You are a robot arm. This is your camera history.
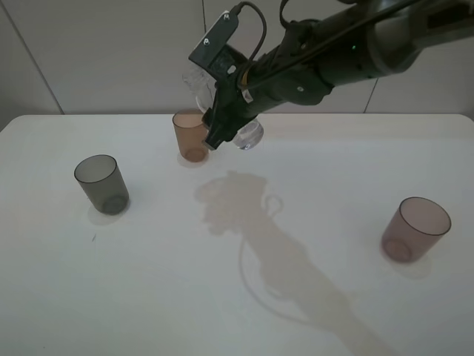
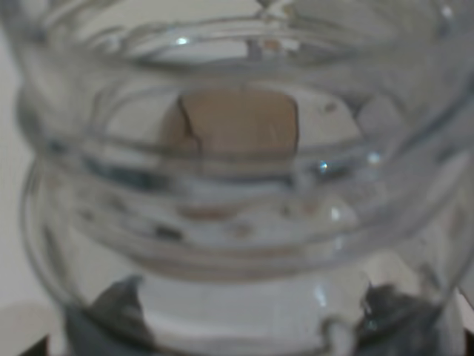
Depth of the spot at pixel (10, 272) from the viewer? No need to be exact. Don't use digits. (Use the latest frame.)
twenty-four centimetres
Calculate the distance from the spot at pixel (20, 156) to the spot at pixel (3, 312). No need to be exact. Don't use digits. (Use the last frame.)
eight centimetres
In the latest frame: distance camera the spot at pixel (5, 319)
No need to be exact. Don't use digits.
twenty-three centimetres
